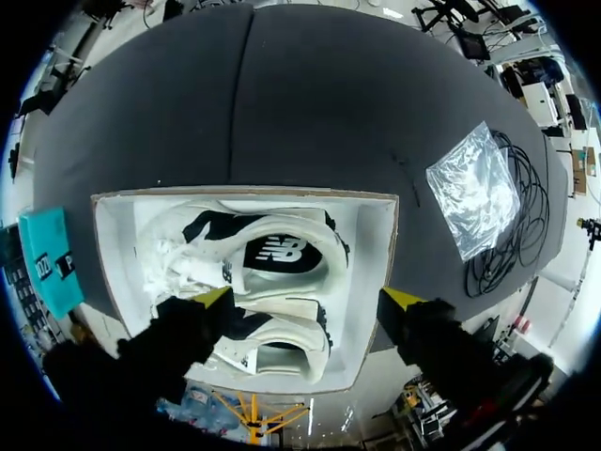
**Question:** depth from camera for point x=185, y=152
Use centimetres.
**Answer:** Approx. 24.3 cm.

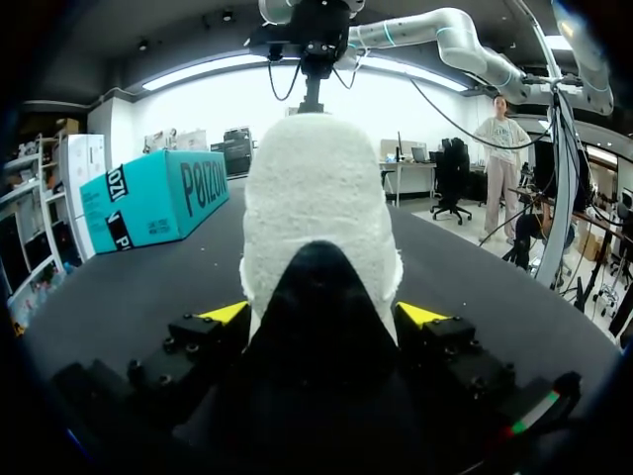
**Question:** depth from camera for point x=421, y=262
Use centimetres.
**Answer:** Approx. 19.6 cm.

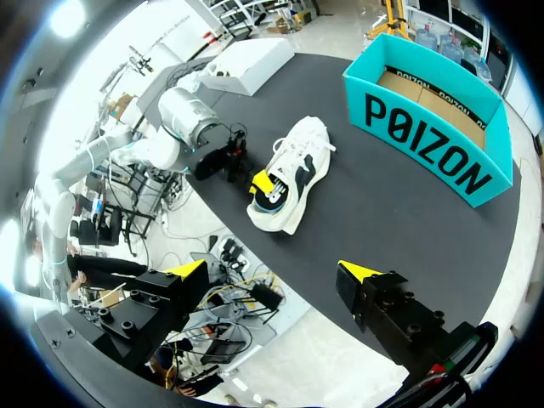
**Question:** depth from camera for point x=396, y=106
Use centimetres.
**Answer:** Approx. 23.9 cm.

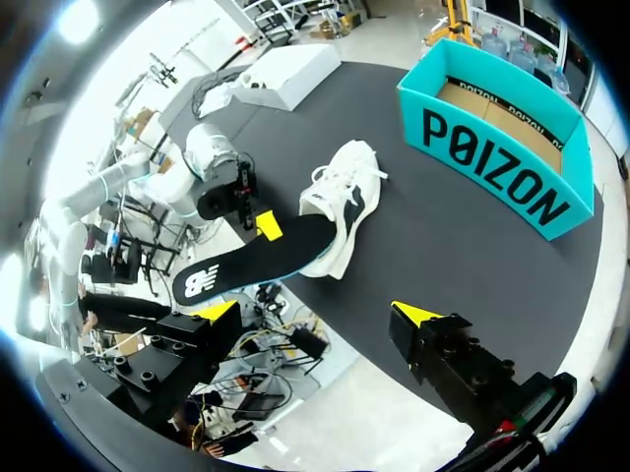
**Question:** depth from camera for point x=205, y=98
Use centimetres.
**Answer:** Approx. 89.3 cm.

